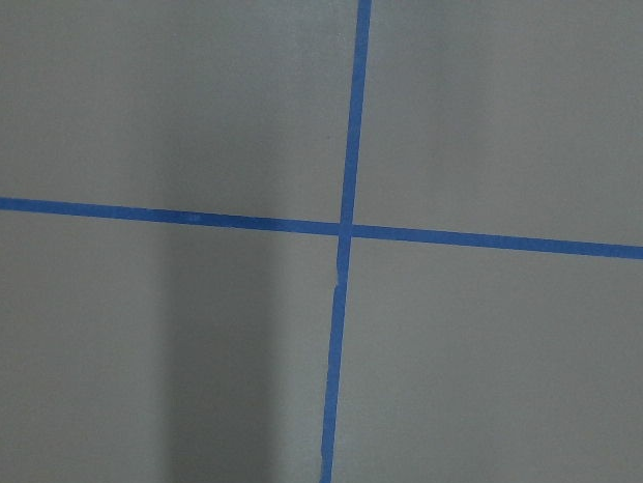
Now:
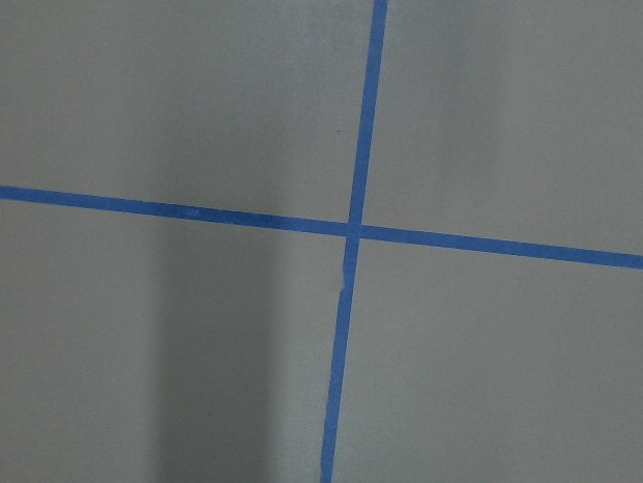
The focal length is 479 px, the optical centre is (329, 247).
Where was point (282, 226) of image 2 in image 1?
[278, 228]
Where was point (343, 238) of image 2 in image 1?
[335, 238]
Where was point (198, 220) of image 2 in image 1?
[199, 225]
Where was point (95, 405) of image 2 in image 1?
[107, 403]
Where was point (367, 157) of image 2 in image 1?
[355, 160]
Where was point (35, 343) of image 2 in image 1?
[48, 346]
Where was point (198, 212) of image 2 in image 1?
[199, 218]
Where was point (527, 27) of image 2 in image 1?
[501, 35]
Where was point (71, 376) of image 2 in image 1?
[83, 376]
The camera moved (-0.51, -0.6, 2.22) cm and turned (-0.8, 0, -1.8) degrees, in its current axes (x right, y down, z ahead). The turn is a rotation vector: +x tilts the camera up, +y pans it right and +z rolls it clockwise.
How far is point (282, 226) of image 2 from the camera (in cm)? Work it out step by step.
In image 1: (278, 228)
Lens distortion: small
Corrected for the turn = (278, 228) rotated by (0.8, 0, 1.8) degrees = (279, 220)
Disparity in y = 220 - 226 = -6 px, too small to triangulate
Estimated depth: about 35.6 cm
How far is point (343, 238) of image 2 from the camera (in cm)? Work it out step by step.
In image 1: (335, 238)
Lens distortion: small
Corrected for the turn = (335, 238) rotated by (0.8, 0, 1.8) degrees = (335, 232)
Disparity in x = 335 - 343 = -8 px, too small to triangulate
Estimated depth: about 35.6 cm
